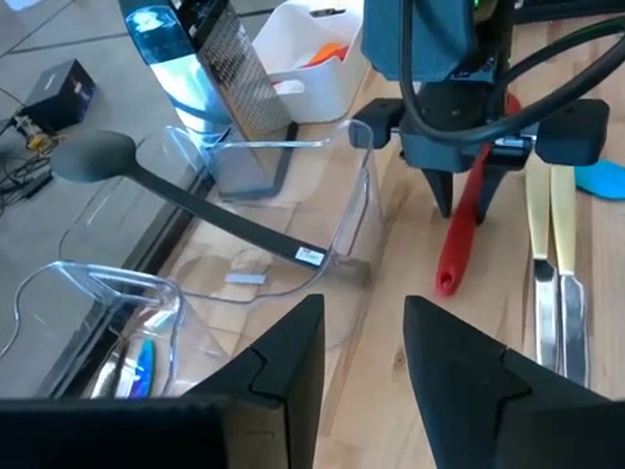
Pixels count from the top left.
Identify whichever of the point at (168, 24) and the point at (173, 232) lies farther from the camera.
1. the point at (173, 232) 2. the point at (168, 24)
Answer: 1
Identify whichever of the point at (319, 149) and the point at (462, 289) lies farther from the camera.
1. the point at (462, 289) 2. the point at (319, 149)
Answer: 2
Identify whichever of the point at (261, 361) and the point at (24, 226) lies farther from the camera.
1. the point at (24, 226) 2. the point at (261, 361)
Answer: 1
What's the camera's distance to the point at (30, 198)?
1. 95.3 inches 2. 53.8 inches 3. 168.7 inches
Answer: 1
How far apart are the point at (24, 226) and the point at (30, 198) in real space, point to point?
1. 9.2 inches 2. 18.0 inches
Answer: 1
What's the 3D distance the point at (462, 289) to the point at (168, 24)?
1. 31.3 inches 2. 20.0 inches 3. 12.7 inches 4. 8.1 inches
Answer: 3
